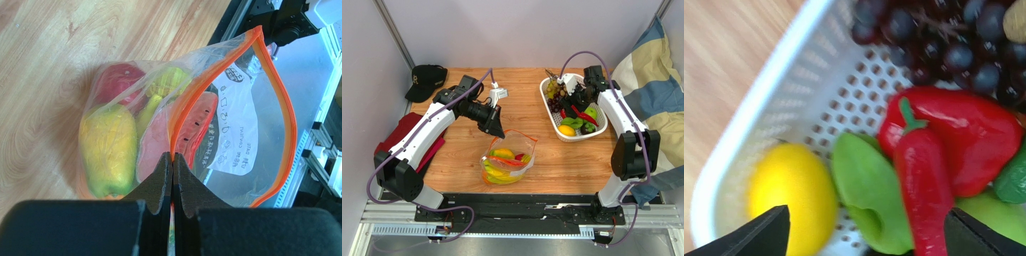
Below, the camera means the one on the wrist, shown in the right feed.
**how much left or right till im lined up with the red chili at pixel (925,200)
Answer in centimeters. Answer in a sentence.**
The off-center distance of the red chili at pixel (925,200) from the gripper centerline is 3.7 centimeters right.

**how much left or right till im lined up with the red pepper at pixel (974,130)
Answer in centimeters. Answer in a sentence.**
The off-center distance of the red pepper at pixel (974,130) from the gripper centerline is 6.9 centimeters right.

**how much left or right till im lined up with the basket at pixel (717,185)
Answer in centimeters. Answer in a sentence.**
The off-center distance of the basket at pixel (717,185) from the gripper centerline is 8.6 centimeters left.

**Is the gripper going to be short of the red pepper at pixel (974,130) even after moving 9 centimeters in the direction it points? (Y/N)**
N

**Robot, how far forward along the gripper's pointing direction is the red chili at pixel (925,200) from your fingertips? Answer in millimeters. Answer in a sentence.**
The along-axis distance from the fingertips to the red chili at pixel (925,200) works out to 35 millimeters.

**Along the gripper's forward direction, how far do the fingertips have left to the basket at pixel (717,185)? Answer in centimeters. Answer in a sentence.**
In the pointing direction, the distance still to close between the jaws and the basket at pixel (717,185) is 3.8 centimeters.

